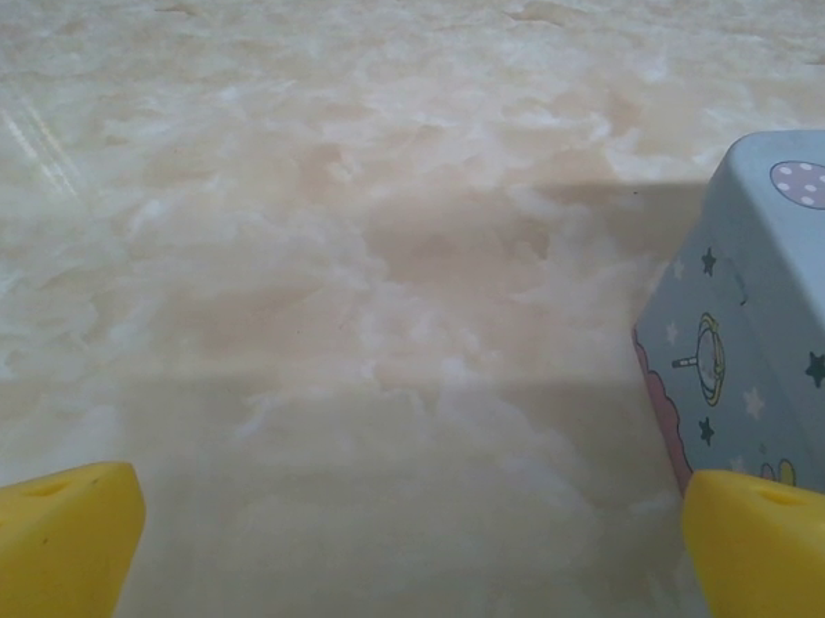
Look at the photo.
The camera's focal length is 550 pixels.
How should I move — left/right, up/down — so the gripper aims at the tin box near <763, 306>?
right 0.074 m; up 0.020 m
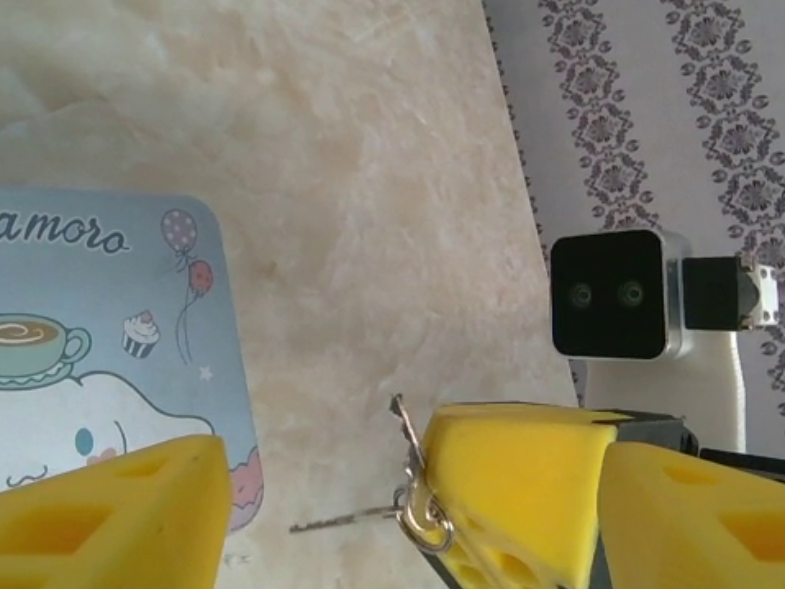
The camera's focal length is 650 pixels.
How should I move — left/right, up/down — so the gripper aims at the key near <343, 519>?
left 0.041 m; down 0.236 m
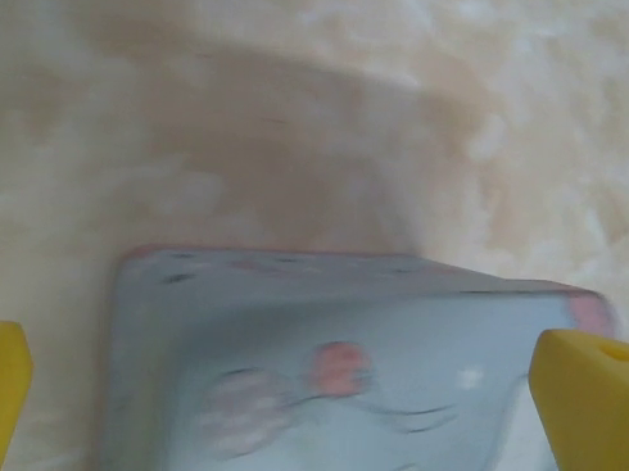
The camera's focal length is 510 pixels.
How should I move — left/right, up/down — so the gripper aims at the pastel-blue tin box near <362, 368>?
right 0.016 m; down 0.007 m
